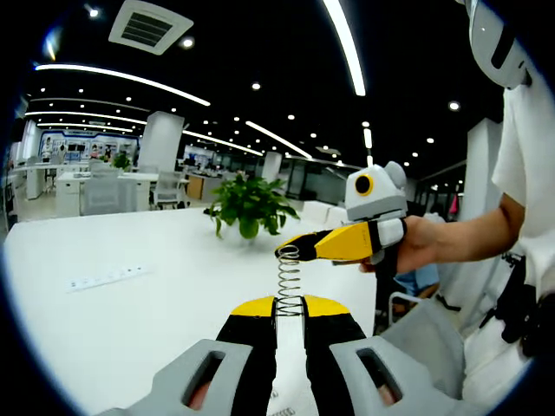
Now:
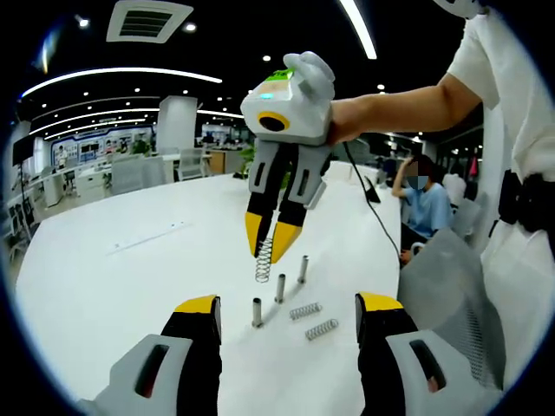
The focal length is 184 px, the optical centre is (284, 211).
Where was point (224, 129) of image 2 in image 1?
[206, 153]
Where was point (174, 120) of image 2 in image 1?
[159, 137]
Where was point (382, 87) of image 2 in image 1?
[367, 124]
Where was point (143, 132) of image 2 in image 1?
[129, 143]
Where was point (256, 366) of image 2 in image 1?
out of view
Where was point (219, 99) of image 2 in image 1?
[205, 122]
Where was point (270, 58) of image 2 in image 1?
[259, 87]
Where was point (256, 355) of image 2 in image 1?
out of view
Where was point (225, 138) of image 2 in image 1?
[207, 162]
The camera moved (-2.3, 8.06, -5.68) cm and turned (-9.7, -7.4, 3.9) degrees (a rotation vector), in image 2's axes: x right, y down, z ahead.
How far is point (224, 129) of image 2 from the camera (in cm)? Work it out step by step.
Match in image 1: (206, 153)
Lens distortion: too large to triangulate
Depth ≈ 584.4 cm
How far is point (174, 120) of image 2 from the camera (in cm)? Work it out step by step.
Match in image 1: (159, 137)
Lens distortion: too large to triangulate
Depth ≈ 437.4 cm
